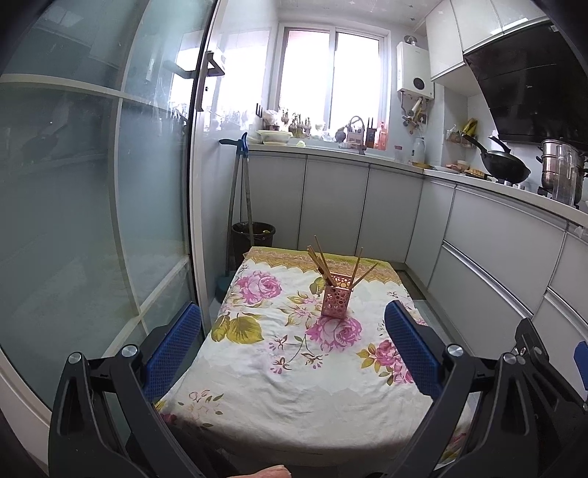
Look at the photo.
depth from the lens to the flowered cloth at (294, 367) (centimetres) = 42.1
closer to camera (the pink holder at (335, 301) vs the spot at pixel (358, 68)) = pink holder at (335, 301)
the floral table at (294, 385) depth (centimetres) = 37.6
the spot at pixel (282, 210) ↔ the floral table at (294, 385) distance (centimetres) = 119.3
